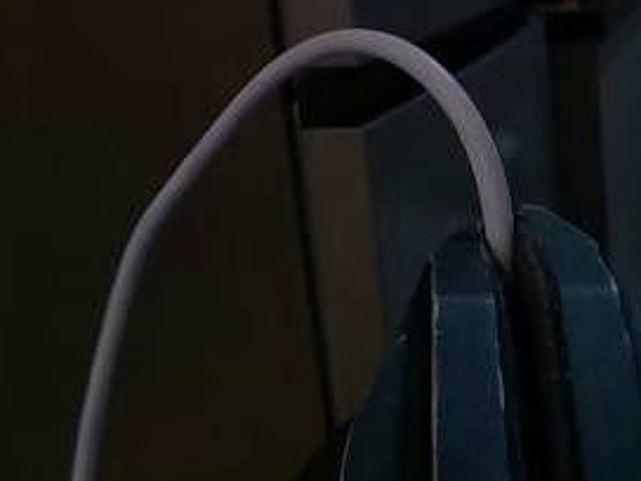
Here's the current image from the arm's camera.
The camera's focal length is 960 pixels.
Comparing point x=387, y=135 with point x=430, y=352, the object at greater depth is point x=387, y=135.
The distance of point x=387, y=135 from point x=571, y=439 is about 61 cm.
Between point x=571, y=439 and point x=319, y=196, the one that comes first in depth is point x=571, y=439.
